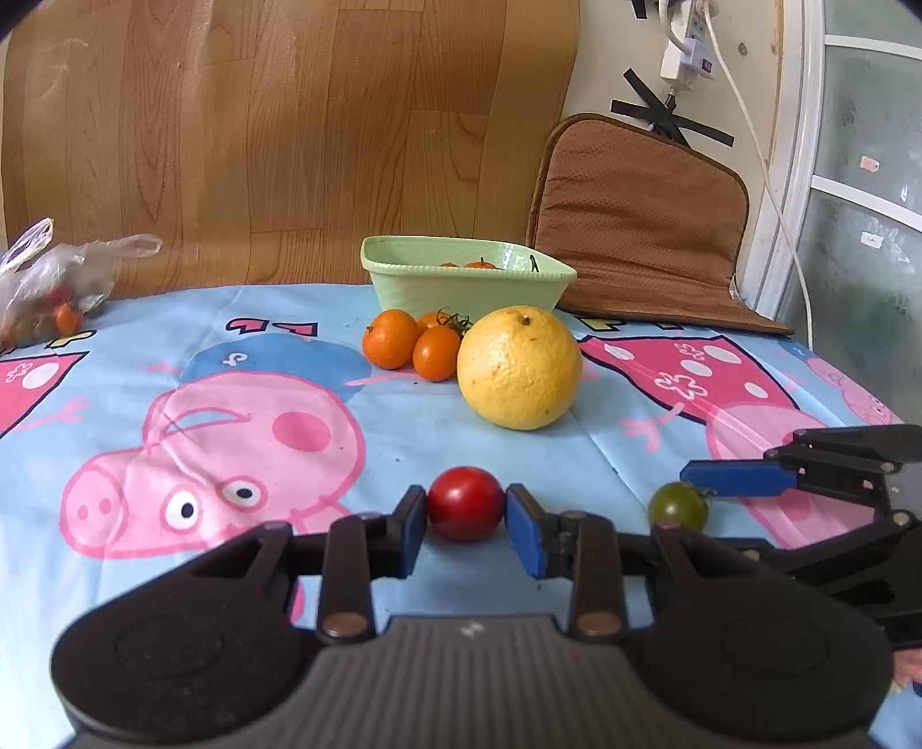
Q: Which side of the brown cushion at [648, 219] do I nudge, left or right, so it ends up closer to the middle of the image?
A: right
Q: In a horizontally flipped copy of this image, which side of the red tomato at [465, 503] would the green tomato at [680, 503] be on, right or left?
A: left
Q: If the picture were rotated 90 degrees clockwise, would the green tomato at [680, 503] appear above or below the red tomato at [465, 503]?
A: below
